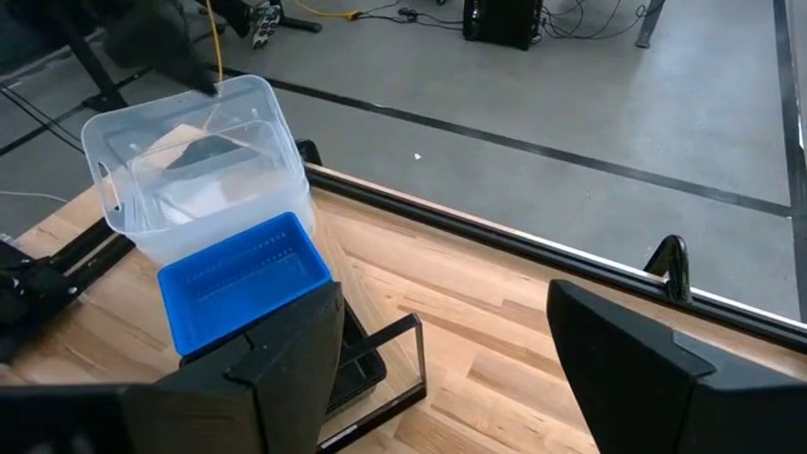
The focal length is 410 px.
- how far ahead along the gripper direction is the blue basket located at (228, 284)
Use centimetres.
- ~33.8 cm
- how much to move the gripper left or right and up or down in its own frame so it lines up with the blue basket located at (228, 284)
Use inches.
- 9.1 in to the left, then 7.1 in down
